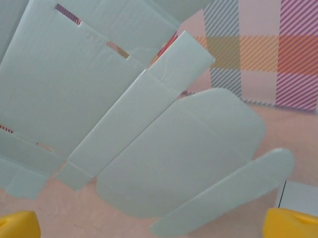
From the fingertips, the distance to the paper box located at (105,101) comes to 5.8 inches.
